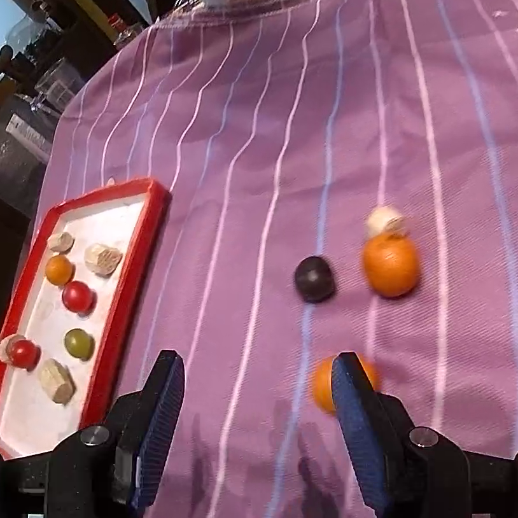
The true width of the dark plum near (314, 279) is 2.5 cm.
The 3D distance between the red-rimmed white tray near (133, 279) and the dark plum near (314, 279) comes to 16.3 cm.
